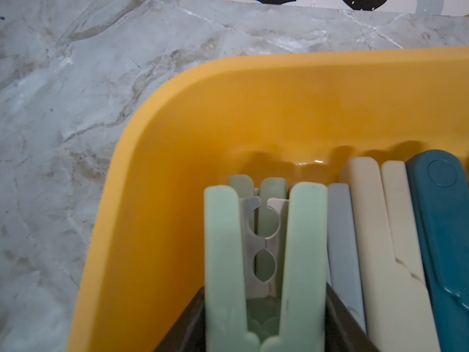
(1) Are my fingertips within 0.04 m of the storage box at (x=256, y=100)?
A) Yes B) No
Solution: B) No
